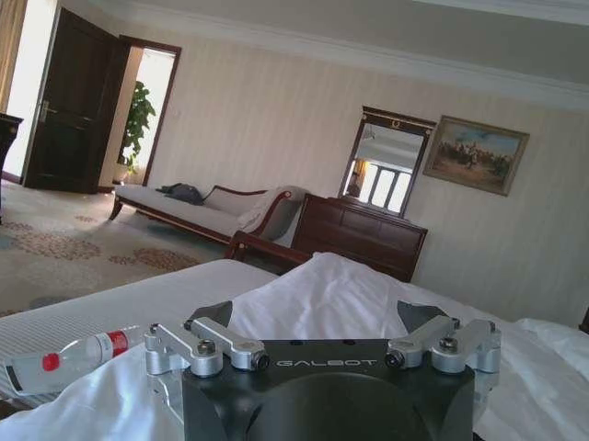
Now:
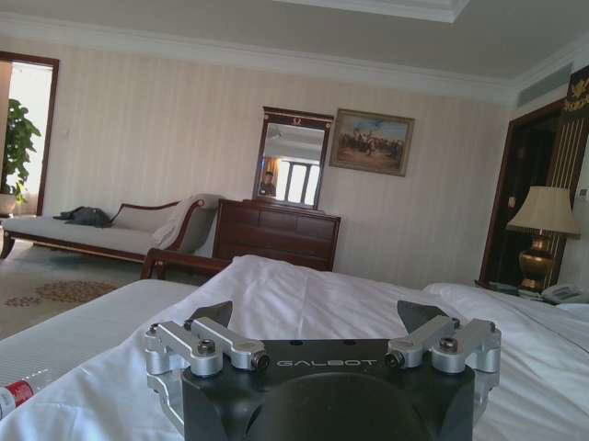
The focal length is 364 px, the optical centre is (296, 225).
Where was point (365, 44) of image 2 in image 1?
[485, 48]
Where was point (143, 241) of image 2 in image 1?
[228, 223]
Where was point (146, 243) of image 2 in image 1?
[231, 225]
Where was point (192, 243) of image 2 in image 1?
[273, 232]
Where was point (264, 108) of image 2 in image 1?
[363, 108]
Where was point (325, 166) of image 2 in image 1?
[418, 174]
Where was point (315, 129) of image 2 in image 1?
[413, 134]
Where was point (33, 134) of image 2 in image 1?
[150, 113]
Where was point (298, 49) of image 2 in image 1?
[408, 49]
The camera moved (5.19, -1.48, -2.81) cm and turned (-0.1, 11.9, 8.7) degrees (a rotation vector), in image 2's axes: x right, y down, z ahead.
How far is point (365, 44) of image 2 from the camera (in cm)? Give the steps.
Match in image 1: (485, 48)
Lens distortion: small
With the camera's turn undone = (485, 48) rotated by (0.1, -11.9, -8.7) degrees = (372, 41)
Disparity in x = 372 - 365 = 7 px, too small to triangulate
Estimated depth ≈ 326.2 cm
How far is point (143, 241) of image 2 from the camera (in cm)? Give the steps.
Match in image 1: (228, 223)
Lens distortion: small
With the camera's turn undone = (228, 223) rotated by (0.1, -11.9, -8.7) degrees = (146, 239)
Disparity in x = 146 - 143 = 3 px, too small to triangulate
Estimated depth ≈ 325.7 cm
